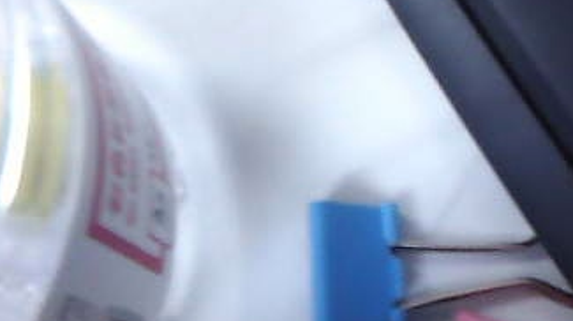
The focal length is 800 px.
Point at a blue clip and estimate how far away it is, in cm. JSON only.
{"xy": [358, 272], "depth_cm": 13.1}
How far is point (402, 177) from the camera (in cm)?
14.4
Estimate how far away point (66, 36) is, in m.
0.11
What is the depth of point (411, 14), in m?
0.14
